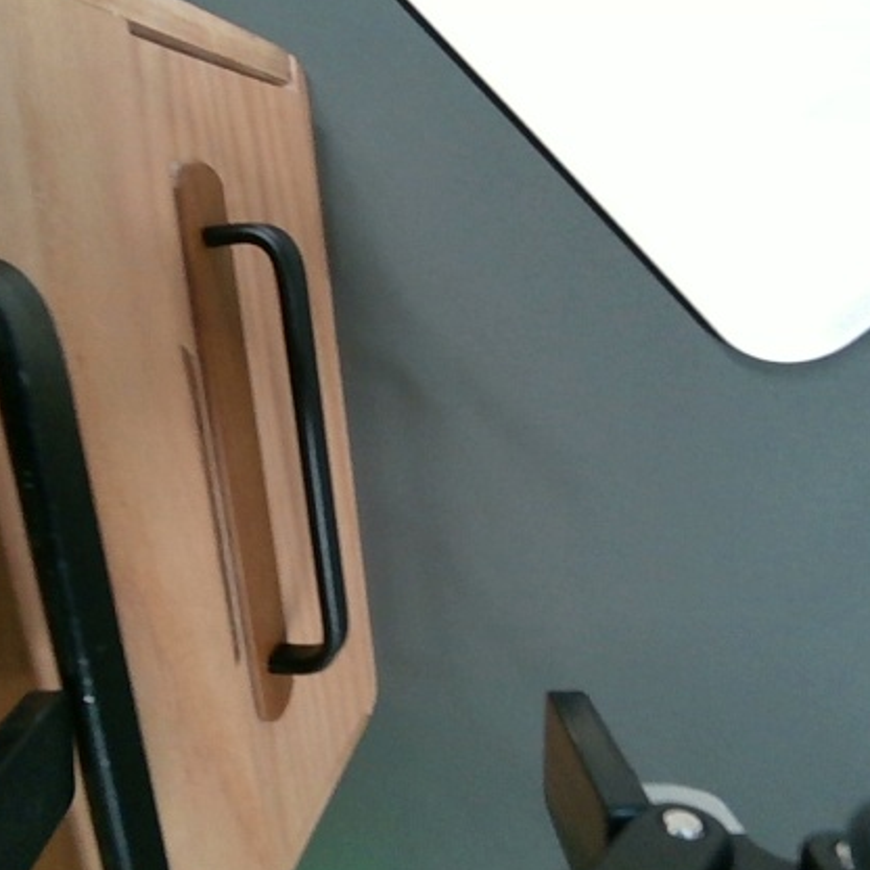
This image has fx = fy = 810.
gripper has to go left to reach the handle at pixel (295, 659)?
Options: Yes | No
Yes
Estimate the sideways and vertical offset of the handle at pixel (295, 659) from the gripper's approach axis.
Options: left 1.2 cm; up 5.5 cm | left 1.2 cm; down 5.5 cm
left 1.2 cm; down 5.5 cm
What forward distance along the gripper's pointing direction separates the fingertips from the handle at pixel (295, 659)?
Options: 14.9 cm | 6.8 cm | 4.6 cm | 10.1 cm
14.9 cm
